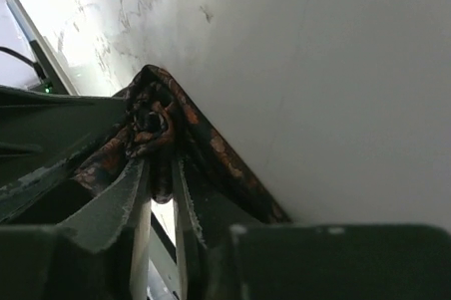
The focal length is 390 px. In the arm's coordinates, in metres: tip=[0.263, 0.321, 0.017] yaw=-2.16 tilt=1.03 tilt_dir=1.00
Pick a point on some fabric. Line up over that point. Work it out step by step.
Fabric: pixel (164, 122)
Going straight down, the gripper lands at: (186, 142)
Gap right in the picture ≈ 0.001 m
Gap up in the picture ≈ 0.022 m
Picture right, in the arm's axes = (cos(yaw), sin(yaw)) = (cos(-2.16), sin(-2.16)) = (-0.556, -0.831)
Picture up, in the arm's axes = (-sin(yaw), cos(yaw)) = (0.831, -0.556)
Move = gap right * picture right + gap up * picture up = 0.001 * (-0.556, -0.831) + 0.022 * (0.831, -0.556) = (0.018, -0.013) m
Goal = tip + move = (0.263, 0.321) + (0.018, -0.013) = (0.281, 0.308) m
Distance to move = sqrt(0.018^2 + (-0.013)^2) = 0.022 m
Lined up before moving (within 0.02 m)? 0.022 >= 0.02, so no
